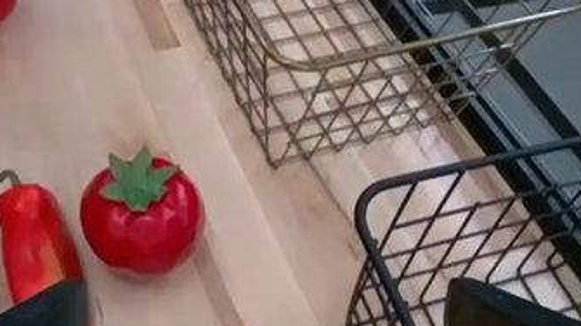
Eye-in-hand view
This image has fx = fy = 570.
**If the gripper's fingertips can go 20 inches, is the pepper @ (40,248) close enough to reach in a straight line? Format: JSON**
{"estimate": true}

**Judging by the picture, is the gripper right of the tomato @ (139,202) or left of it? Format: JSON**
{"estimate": "right"}

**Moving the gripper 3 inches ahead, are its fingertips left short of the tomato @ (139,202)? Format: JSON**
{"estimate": true}

